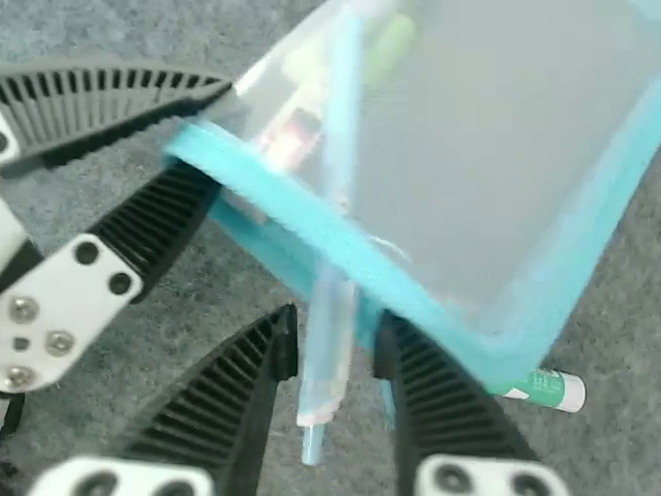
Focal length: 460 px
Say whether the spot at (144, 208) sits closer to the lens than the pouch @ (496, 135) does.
yep
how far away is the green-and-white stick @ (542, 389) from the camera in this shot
about 24.5 cm
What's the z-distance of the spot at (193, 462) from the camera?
about 6.7 cm
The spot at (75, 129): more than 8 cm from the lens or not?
yep
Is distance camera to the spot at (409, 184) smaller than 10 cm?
nope
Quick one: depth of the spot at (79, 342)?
about 12.4 cm
